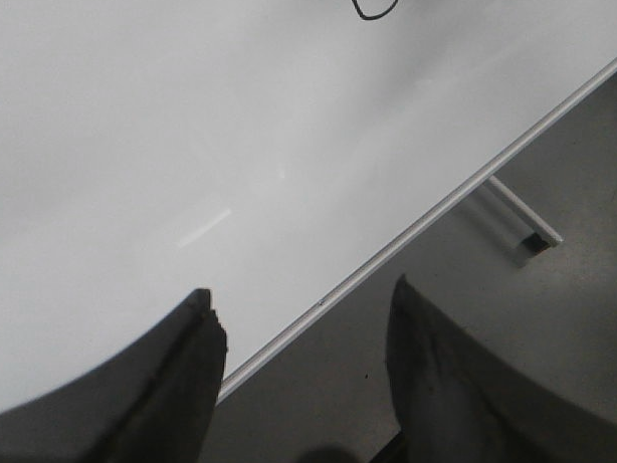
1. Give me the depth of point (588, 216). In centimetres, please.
Approximately 130.8 cm
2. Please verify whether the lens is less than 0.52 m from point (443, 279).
No
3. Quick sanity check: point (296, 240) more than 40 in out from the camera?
No
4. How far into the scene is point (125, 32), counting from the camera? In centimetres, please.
Approximately 26.8 cm
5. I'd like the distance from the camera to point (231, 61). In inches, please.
Approximately 12.3 in
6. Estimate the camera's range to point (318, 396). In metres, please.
Approximately 1.104 m
